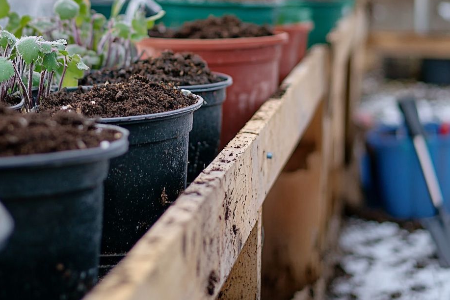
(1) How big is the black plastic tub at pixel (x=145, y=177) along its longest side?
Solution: about 0.24 m
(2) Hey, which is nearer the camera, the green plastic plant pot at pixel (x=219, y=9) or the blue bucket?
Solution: the green plastic plant pot
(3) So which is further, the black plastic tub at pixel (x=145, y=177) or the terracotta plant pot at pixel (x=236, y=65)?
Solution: the terracotta plant pot
